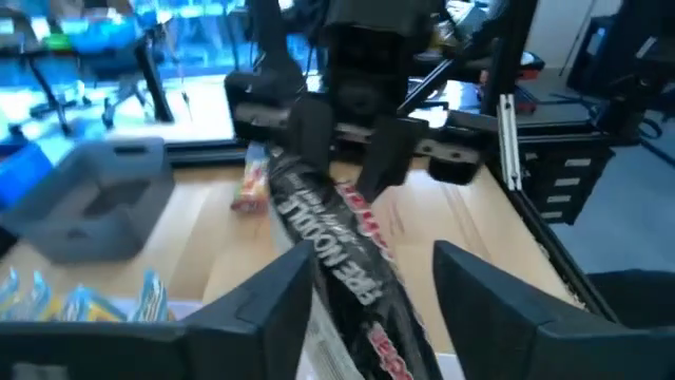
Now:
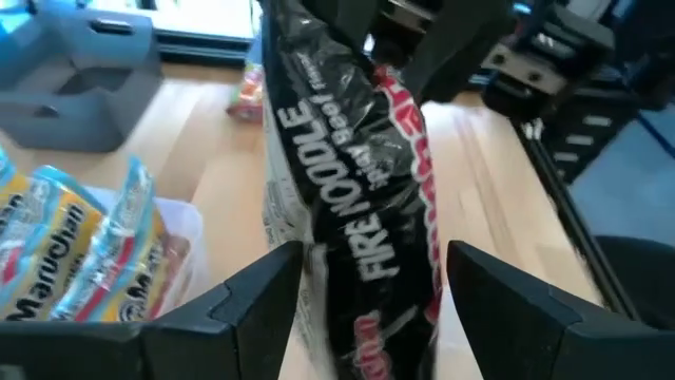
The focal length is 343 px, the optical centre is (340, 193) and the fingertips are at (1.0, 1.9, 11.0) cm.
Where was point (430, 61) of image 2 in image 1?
[373, 169]
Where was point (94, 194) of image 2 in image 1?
[117, 307]
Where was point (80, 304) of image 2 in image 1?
out of view
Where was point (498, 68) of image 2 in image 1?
[428, 153]
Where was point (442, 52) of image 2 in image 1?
[380, 160]
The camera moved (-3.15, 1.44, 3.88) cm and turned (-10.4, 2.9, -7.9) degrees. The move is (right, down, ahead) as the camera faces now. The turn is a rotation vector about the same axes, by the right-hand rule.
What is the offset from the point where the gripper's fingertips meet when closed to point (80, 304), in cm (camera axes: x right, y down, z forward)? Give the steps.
Match in image 1: out of view, so can't triangulate
Depth by eye ≈ 17.4 cm
Right of the camera ≈ -13.4 cm
Down from the camera ≈ 5.7 cm
Offset = (right, down, depth) - fingertips = (-13.4, 5.7, 17.4) - (1.0, 1.9, 11.0) = (-14.4, 3.8, 6.4) cm
Would the fingertips close on that exact spot? no
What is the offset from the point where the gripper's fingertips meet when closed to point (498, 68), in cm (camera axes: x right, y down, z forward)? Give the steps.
Match in image 1: (428, 153)
Lens distortion: small
With the camera's turn undone = (428, 153) rotated by (10.4, -2.9, 7.9) degrees = (422, 101)
Disparity in x = 422 - 498 = -76 px
Pixels from centre = 422 - 340 = 82 px
Depth = (focal length · move right - pixels from centre · move ahead) / disparity = (343 · (-3.15) - 82 · 3.88) / (-76) = (-1080.45 - 318.16) / (-76) = -1398.61 / (-76) = 18.4 cm
Right of the camera ≈ 8.6 cm
Down from the camera ≈ -6.8 cm
Offset = (right, down, depth) - fingertips = (8.6, -6.8, 18.4) - (1.0, 1.9, 11.0) = (7.6, -8.7, 7.4) cm
Would the fingertips close on that exact spot? no
